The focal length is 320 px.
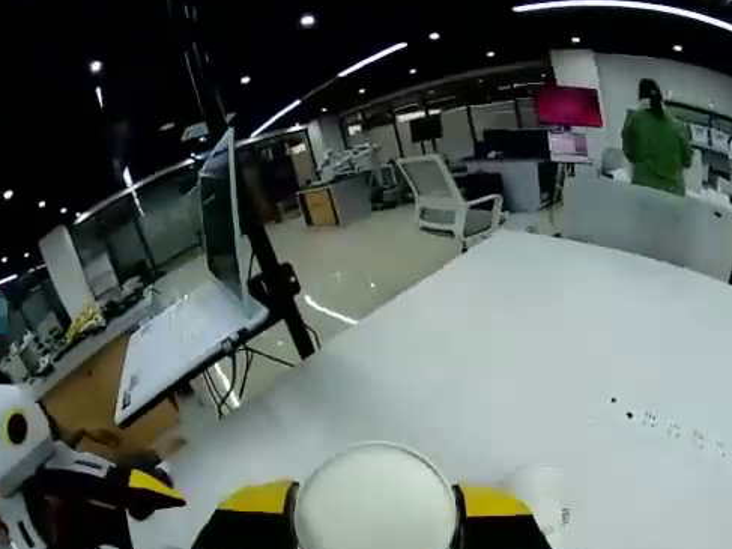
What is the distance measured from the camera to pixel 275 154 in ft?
18.855

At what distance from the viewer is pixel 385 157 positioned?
5632 mm

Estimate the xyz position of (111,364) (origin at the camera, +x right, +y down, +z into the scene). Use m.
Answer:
(-1.344, 0.398, 1.212)

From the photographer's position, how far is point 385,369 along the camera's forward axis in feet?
1.579

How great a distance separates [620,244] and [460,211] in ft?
3.654

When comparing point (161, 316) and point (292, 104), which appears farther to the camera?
point (292, 104)

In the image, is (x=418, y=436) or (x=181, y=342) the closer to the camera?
(x=418, y=436)

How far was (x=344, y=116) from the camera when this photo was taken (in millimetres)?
5774

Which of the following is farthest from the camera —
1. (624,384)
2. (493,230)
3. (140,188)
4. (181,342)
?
(140,188)

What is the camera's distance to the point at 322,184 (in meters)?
4.760

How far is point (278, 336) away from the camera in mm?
2210

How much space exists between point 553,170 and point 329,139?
4055 millimetres

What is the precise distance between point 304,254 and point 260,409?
3.592m

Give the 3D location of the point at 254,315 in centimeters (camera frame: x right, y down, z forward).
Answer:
(-15.0, 5.1, 40.5)

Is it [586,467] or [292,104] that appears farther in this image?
[292,104]

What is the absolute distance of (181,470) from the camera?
35.7cm

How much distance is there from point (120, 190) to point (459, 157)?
5.819m

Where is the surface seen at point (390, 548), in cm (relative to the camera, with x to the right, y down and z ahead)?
(0.7, 7.7, 6.5)

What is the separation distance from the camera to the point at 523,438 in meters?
0.295

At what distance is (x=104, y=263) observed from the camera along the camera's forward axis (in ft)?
12.722

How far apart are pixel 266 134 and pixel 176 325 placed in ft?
19.663

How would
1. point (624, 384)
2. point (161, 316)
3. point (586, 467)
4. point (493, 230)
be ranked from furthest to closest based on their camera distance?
point (493, 230) > point (161, 316) > point (624, 384) > point (586, 467)

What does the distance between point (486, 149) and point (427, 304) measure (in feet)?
12.786
